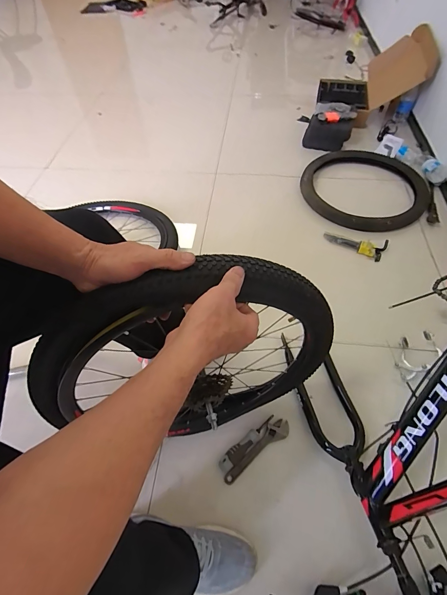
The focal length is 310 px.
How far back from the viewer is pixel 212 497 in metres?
0.67

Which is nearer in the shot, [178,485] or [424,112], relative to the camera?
[178,485]

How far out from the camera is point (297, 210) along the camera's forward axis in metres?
1.21

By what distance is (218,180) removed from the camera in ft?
4.46

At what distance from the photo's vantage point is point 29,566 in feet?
0.54

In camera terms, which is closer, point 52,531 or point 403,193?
point 52,531

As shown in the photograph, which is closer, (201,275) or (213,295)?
(213,295)

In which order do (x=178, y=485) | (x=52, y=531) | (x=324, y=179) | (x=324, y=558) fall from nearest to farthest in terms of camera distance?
(x=52, y=531), (x=324, y=558), (x=178, y=485), (x=324, y=179)

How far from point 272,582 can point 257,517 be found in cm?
10.1

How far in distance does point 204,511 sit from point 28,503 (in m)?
0.57

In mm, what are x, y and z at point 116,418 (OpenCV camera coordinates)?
(-82, 92, 237)

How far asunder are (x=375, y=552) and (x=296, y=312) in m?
0.48

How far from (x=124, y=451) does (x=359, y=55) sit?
2656 mm

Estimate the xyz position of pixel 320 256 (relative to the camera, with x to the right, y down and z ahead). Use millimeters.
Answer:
(341, -145, 1097)

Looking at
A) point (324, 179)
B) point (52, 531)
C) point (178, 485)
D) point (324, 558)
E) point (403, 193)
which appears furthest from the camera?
point (324, 179)

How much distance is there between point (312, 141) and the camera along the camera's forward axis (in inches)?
54.04

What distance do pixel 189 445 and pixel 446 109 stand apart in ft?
5.46

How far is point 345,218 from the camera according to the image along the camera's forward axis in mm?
1108

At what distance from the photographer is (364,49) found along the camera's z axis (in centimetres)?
196.9

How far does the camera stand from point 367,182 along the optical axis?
49.74 inches

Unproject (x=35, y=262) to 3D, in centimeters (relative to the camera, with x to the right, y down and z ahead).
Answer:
(-21.7, -4.0, 35.8)

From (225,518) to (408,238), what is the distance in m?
1.01

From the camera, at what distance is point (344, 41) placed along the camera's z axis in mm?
2197
